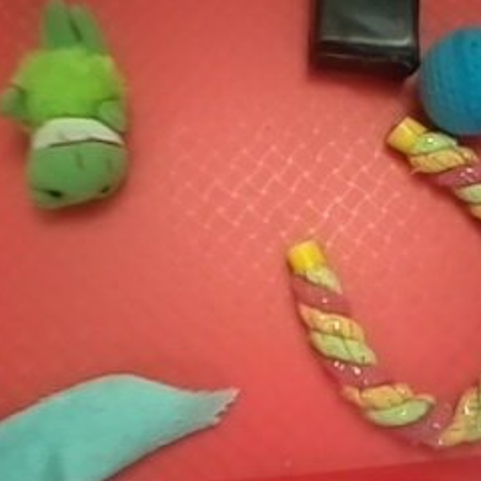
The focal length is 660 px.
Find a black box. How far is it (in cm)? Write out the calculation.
Location: (365, 9)
Edge pixels: (312, 10), (420, 14)
Apparent size = sqrt((420 - 312)**2 + (14 - 10)**2) = 108 px
Real size ~ 4.3 cm
Distance from the camera = focal length * real size / apparent size = 660 * 4.3 / 108 = 26.3 cm
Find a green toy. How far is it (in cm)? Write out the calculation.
Location: (69, 115)
Edge pixels: (38, 38), (100, 196)
Apparent size = sqrt((100 - 38)**2 + (196 - 38)**2) = 170 px
Real size ~ 6.6 cm
Distance from the camera = focal length * real size / apparent size = 660 * 6.6 / 170 = 25.6 cm
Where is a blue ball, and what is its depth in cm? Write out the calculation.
Location: (471, 79)
Edge pixels: (471, 27), (471, 137)
Apparent size = 137 - 27 = 110 px
Real size ~ 4.1 cm
Distance from the camera = focal length * real size / apparent size = 660 * 4.1 / 110 = 24.6 cm
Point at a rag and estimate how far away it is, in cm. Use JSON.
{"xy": [49, 441], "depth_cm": 23.3}
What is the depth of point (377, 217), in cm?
26.8
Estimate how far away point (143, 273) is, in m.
0.26
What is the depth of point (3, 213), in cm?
26.1
